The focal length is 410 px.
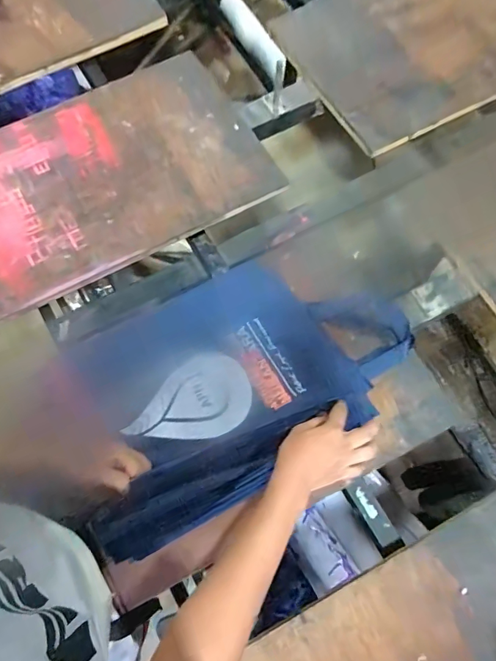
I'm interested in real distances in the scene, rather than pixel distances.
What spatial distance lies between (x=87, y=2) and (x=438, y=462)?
5.510 ft

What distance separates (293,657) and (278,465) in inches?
10.13

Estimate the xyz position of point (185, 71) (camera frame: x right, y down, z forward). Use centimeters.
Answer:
(-13.3, -50.4, 94.6)

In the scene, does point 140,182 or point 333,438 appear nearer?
point 333,438

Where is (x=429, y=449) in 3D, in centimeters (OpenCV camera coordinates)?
(64.5, 44.7, 146.9)

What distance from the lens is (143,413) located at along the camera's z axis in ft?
1.964

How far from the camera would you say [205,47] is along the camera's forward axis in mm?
2406

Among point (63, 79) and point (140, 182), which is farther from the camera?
point (63, 79)

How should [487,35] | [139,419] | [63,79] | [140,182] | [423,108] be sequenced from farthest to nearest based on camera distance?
[63,79] → [487,35] → [423,108] → [140,182] → [139,419]

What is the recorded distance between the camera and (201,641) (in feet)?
1.120

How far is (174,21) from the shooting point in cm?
233.5

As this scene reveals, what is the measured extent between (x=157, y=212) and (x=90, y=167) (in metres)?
0.185

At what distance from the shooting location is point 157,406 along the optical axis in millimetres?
604

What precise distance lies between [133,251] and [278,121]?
43.5 centimetres

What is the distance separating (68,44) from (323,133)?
2.889ft

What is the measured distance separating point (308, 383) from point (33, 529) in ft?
1.362

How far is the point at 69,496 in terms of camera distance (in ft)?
1.515

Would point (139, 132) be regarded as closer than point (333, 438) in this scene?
No

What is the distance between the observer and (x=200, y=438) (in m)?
0.590

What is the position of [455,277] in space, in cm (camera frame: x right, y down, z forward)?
(34.3, -7.5, 74.0)

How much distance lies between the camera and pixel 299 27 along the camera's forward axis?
1028 millimetres

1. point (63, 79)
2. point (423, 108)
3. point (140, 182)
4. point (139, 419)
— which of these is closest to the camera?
point (139, 419)

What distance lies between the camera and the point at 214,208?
0.797m
